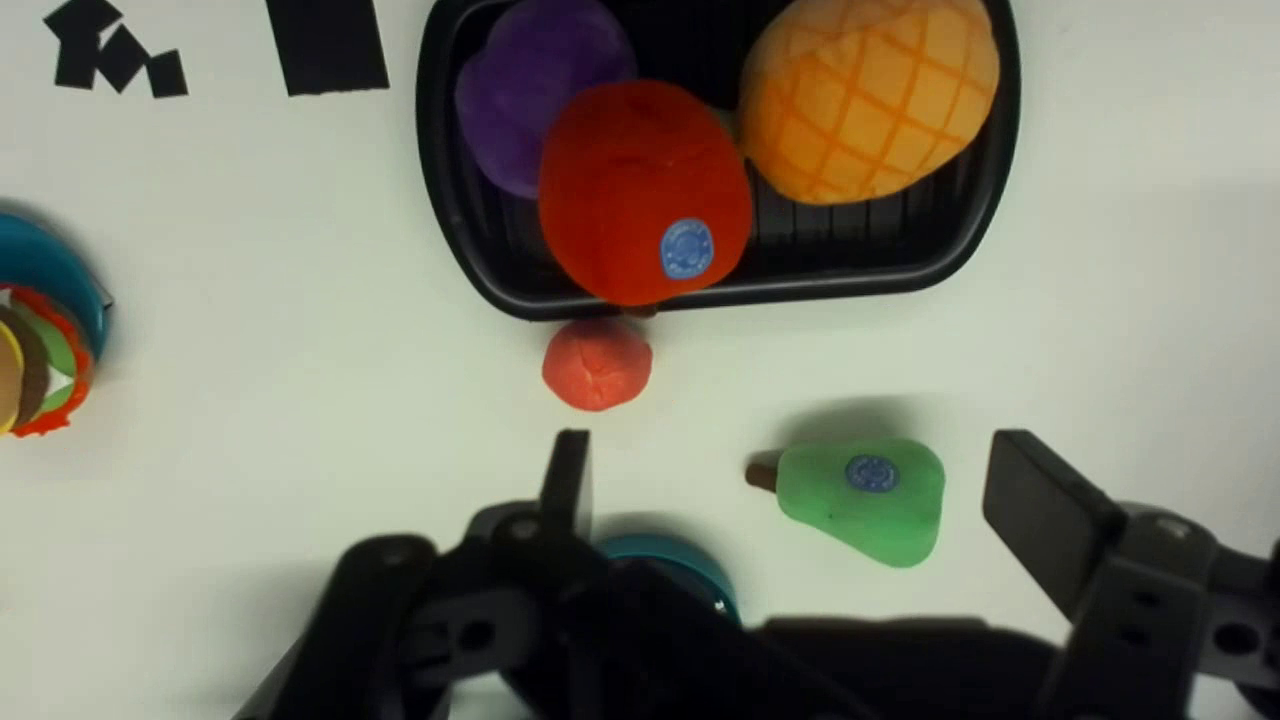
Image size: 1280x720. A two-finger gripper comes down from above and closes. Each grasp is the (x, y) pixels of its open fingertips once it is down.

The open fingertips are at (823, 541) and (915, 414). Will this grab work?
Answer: Yes

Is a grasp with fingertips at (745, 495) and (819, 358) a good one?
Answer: No

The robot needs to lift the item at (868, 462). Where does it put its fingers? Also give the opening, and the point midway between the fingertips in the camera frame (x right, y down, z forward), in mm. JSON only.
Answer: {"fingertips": [[848, 552], [902, 415]], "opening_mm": 83, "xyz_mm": [119, 64, 376]}

